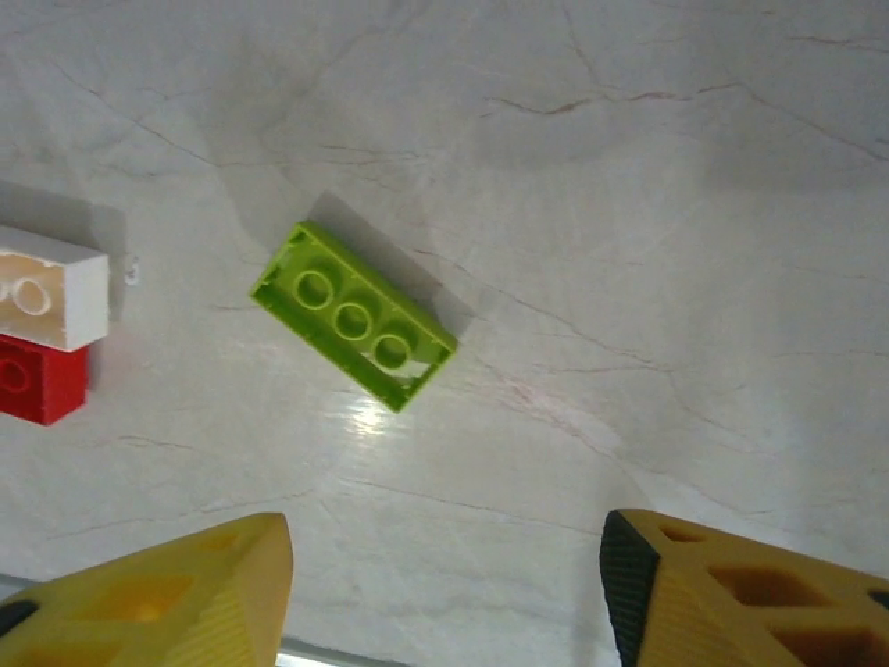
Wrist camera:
### Taking error as where the robot ended minus where it should be, in image x increasing rightward: if it should be at the lime green lego near column 331, row 299 but ended at the red lego near column 42, row 378, is the error positive or negative? Answer in JSON.
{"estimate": "negative"}

### Suppose a light puff of air blows the red lego near column 42, row 378 slightly toward the camera's left. Do the red lego near column 42, row 378 and the lime green lego near column 331, row 299 end up further apart or closer together? Answer in JSON.
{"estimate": "further apart"}

